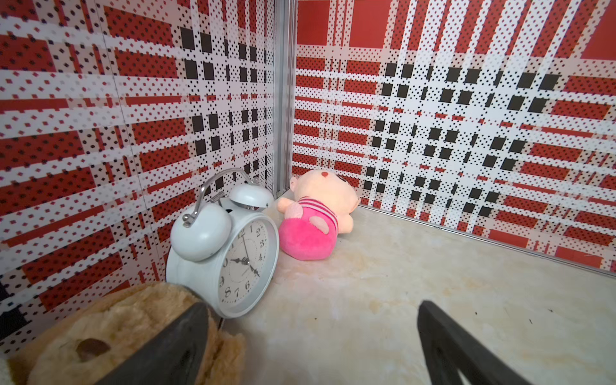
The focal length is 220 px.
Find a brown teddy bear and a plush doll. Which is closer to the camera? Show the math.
Brown teddy bear: at (129, 316), depth ≈ 14.1 cm
Plush doll: at (317, 217), depth ≈ 30.4 cm
Depths: 14.1 < 30.4
Closer to the camera: brown teddy bear
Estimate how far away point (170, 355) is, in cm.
7.1
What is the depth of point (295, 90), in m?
0.503
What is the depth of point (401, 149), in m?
0.477
